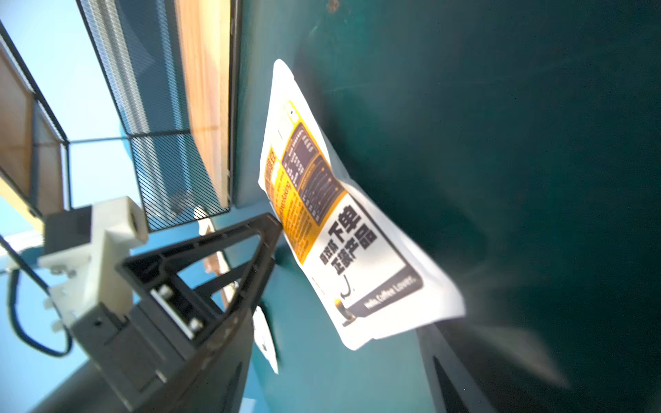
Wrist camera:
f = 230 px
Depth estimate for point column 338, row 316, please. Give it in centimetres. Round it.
12 cm
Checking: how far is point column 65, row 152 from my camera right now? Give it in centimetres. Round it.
27 cm
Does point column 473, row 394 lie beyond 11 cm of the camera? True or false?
false
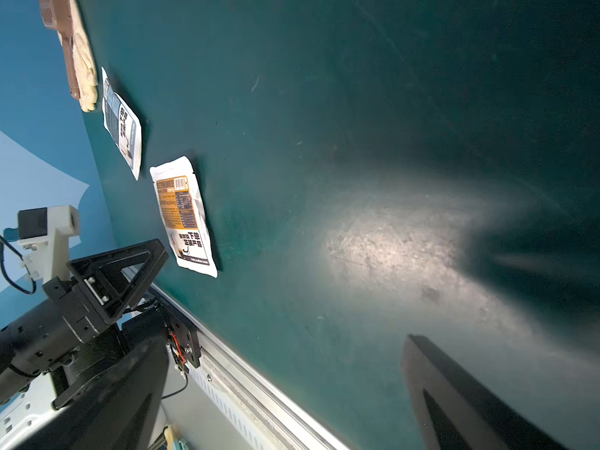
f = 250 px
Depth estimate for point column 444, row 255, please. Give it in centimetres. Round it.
13 cm
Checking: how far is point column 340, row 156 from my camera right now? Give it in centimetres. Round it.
14 cm
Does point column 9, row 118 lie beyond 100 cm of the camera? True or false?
false
